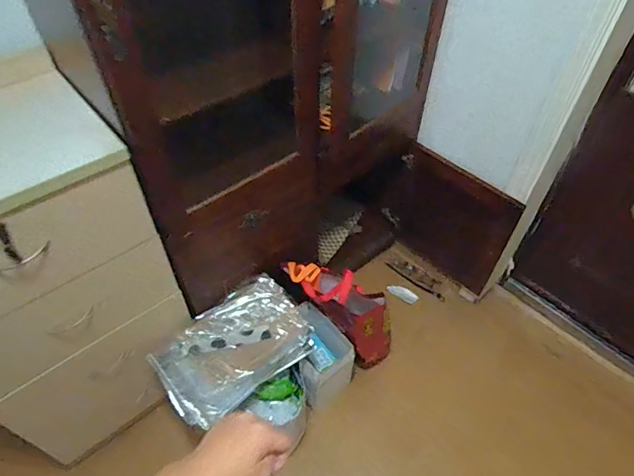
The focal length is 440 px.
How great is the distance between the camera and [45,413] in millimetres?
1158

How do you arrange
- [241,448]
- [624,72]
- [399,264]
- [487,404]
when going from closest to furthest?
[241,448] < [624,72] < [487,404] < [399,264]

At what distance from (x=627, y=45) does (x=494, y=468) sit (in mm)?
1334

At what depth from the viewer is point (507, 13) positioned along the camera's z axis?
1.145m

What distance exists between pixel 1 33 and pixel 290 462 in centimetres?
148.1

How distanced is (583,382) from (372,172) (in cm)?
105.7

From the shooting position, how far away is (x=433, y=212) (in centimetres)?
174.8

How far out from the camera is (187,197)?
1.037 m

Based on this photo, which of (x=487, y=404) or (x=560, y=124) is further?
(x=487, y=404)

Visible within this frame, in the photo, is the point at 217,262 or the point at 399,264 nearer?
the point at 217,262

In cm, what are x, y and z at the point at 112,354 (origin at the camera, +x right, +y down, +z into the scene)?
(-55.8, 31.7, 118.7)

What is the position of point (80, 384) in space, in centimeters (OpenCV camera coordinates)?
(-64.1, 39.7, 118.4)

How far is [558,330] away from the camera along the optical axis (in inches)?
66.15

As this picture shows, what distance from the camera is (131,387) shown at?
4.266ft

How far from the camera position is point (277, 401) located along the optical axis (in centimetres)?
130.1

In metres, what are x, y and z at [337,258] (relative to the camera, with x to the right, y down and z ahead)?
(0.085, 0.085, 1.799)

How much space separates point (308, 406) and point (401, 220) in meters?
0.829

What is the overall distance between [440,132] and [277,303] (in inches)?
31.42

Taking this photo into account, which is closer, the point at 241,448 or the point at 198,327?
the point at 241,448

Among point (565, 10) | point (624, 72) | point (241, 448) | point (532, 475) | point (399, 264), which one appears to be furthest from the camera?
point (399, 264)

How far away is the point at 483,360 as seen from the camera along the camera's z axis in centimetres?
171.4

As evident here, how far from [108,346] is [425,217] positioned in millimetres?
1222

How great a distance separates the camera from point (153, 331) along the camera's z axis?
4.035 feet
